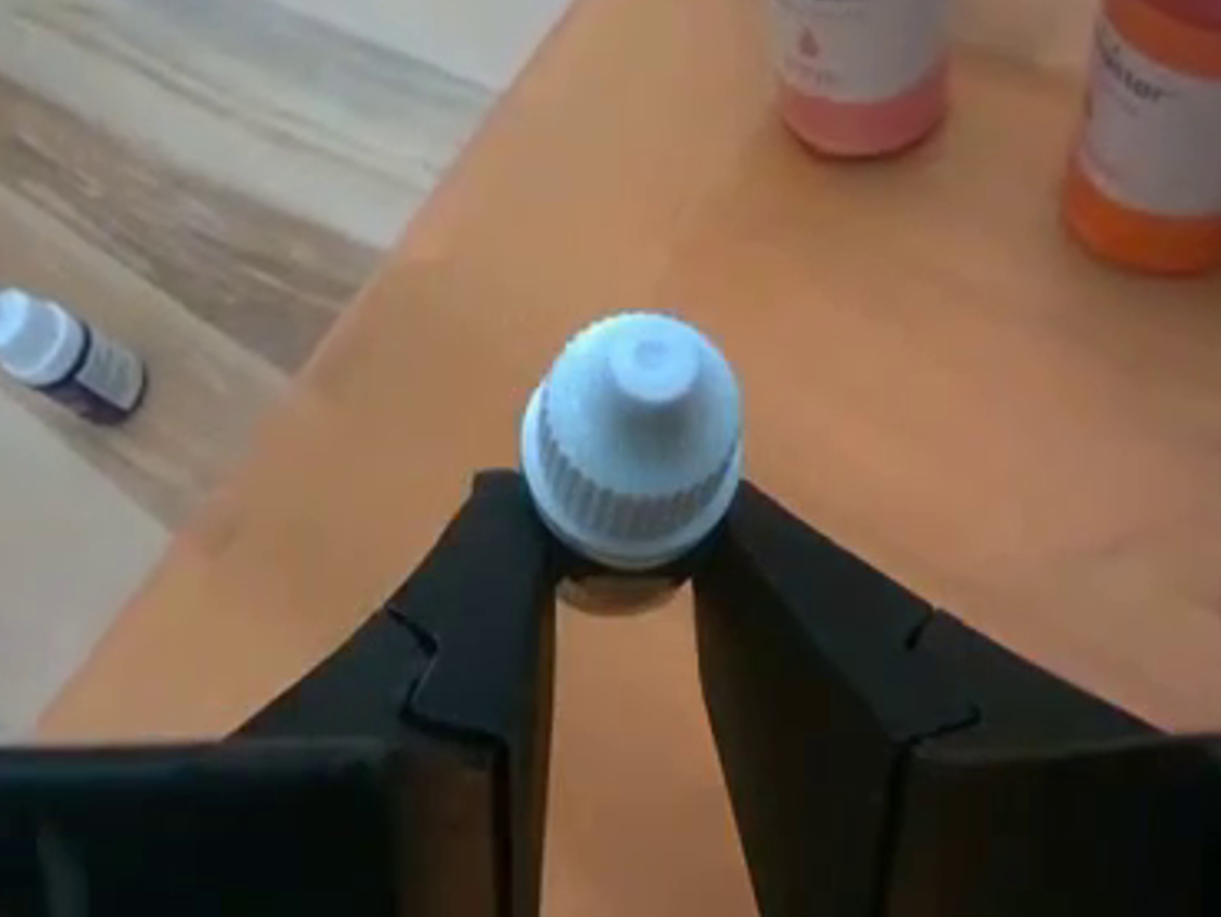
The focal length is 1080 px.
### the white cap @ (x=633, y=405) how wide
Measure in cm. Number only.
1.7

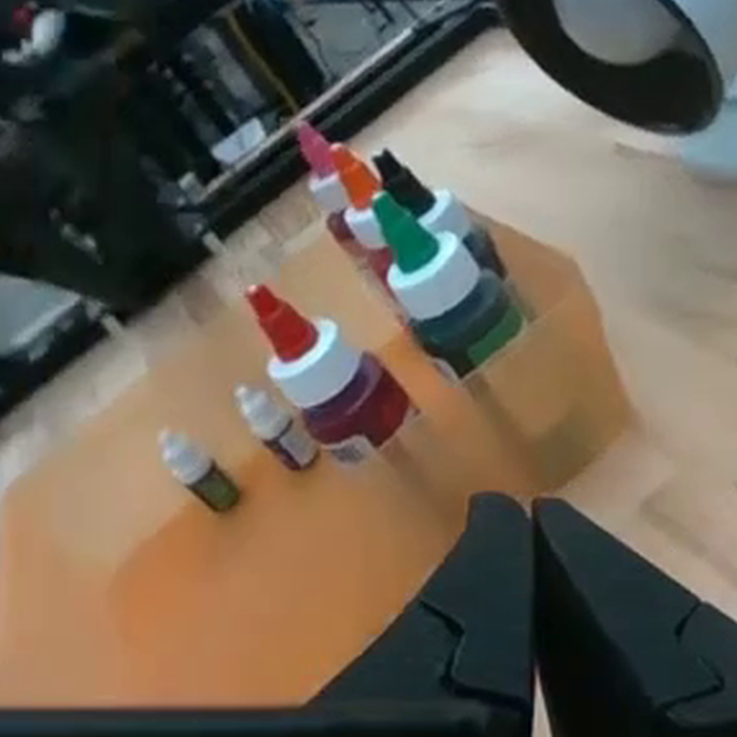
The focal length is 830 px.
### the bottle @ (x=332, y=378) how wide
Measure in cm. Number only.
2.5

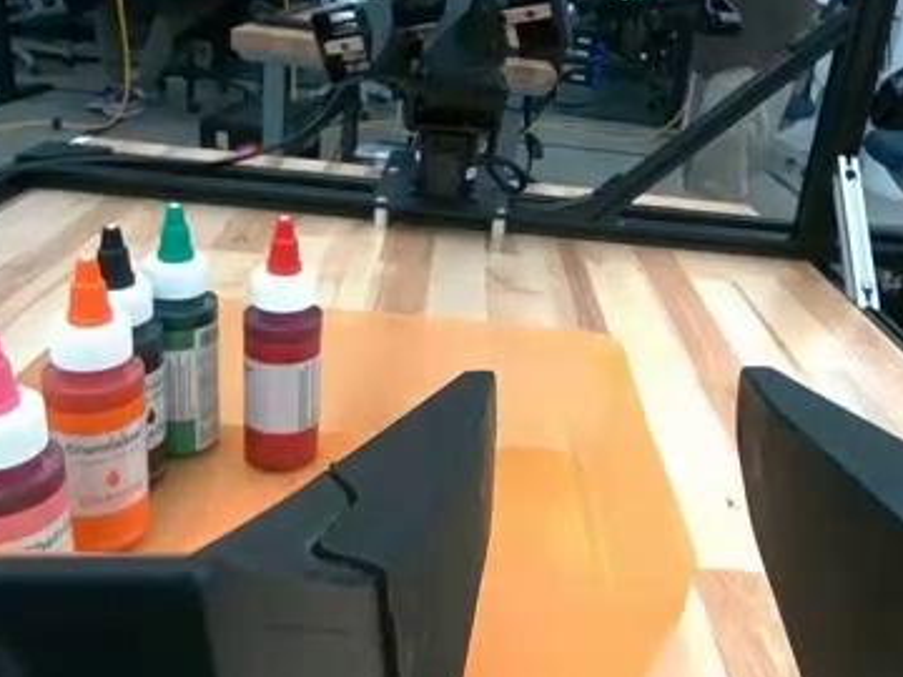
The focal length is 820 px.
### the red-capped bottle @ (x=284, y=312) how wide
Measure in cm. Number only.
3.2

